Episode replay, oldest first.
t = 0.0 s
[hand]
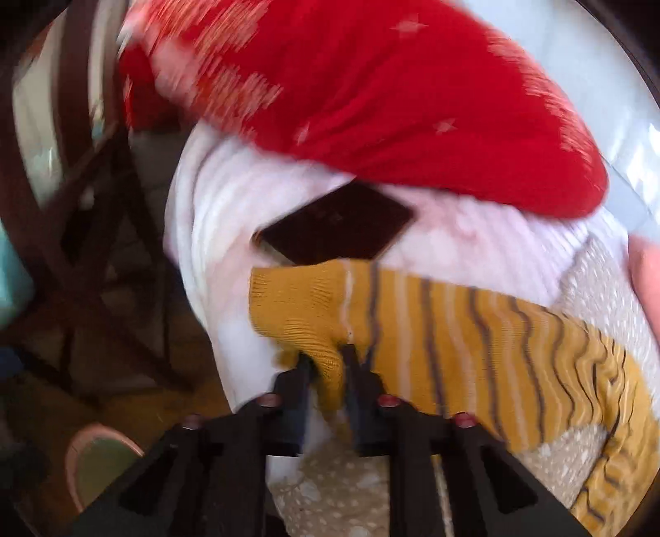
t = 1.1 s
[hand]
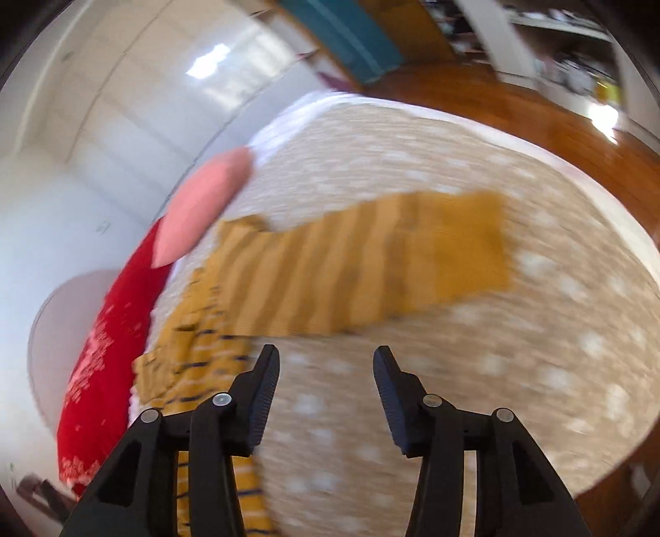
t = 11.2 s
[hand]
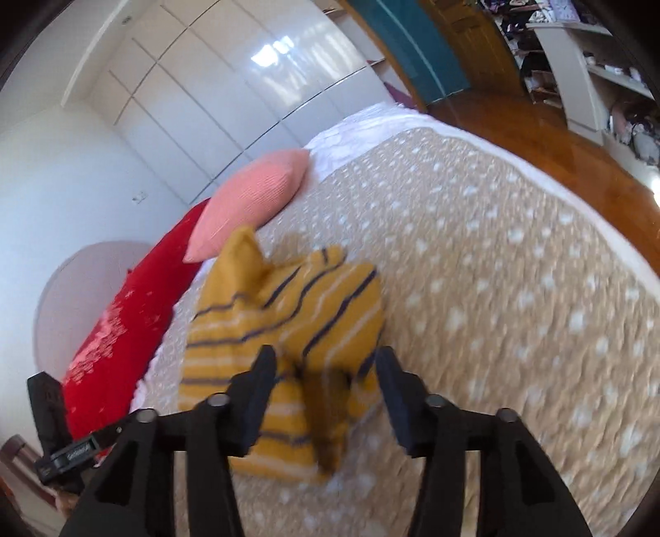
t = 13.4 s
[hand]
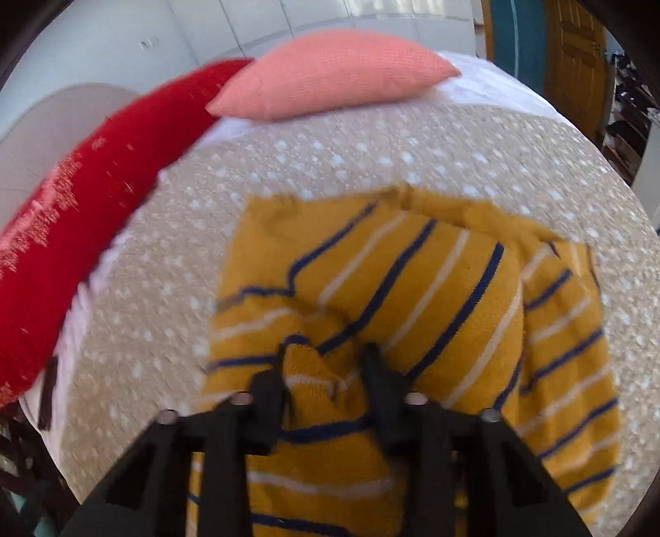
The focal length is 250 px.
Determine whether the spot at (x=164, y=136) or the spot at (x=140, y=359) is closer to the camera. the spot at (x=140, y=359)
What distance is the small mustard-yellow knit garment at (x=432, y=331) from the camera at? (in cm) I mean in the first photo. 13.5 centimetres
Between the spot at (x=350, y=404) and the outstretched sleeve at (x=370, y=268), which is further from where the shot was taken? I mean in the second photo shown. the outstretched sleeve at (x=370, y=268)
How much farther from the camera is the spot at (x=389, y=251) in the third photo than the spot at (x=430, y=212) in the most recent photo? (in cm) 8.4 centimetres
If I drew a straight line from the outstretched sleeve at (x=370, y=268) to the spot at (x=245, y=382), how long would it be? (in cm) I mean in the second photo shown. 12.5 centimetres
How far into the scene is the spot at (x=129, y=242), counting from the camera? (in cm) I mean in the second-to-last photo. 153.8 centimetres
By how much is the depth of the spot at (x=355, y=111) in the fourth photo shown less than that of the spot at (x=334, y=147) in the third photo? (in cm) 41.9 centimetres
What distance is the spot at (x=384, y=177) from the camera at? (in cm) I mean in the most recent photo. 24.7 centimetres
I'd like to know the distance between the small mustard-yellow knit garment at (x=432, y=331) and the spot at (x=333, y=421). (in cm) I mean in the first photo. 7.5 centimetres
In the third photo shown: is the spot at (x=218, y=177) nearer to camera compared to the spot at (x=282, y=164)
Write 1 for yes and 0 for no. 0
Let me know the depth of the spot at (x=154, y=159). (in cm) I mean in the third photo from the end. 170.8 centimetres
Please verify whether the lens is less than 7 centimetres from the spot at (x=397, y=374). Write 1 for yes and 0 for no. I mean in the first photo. 0
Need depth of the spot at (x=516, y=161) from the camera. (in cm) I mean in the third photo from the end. 13.9 centimetres
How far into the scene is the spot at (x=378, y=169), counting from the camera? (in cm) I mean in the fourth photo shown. 25.5 centimetres
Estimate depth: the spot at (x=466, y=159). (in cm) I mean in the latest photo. 23.3 centimetres
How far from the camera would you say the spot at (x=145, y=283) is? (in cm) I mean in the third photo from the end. 78.1 centimetres
